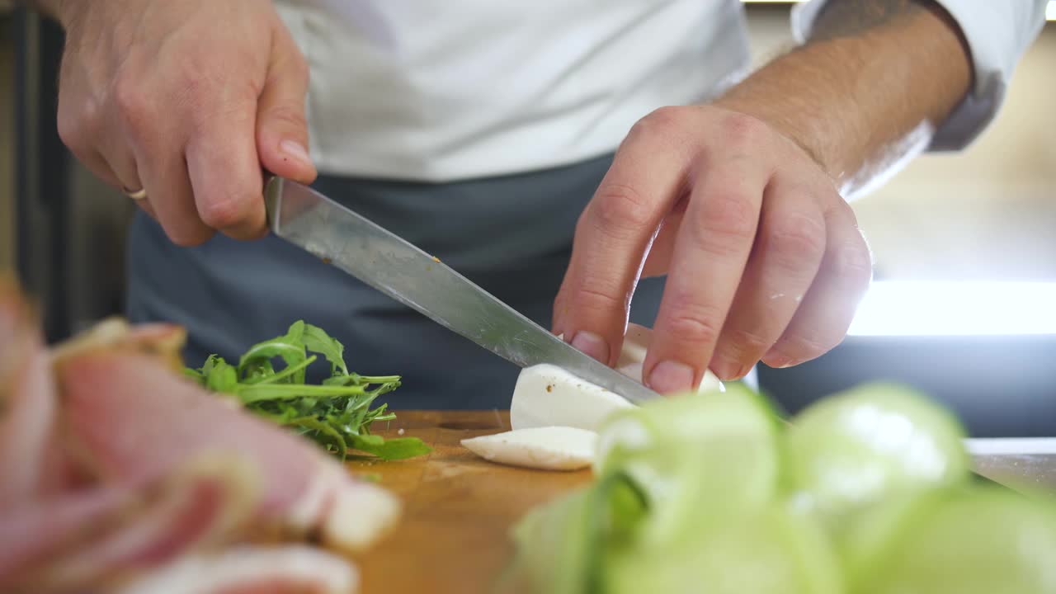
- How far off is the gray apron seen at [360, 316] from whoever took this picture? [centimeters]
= 65.8
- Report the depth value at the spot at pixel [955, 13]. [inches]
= 25.4
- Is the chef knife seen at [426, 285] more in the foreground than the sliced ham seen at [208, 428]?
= No.
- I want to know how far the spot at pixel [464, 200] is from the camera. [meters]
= 0.664
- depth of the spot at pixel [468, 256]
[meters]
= 0.668
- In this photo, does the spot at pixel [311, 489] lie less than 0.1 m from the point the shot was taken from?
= No.
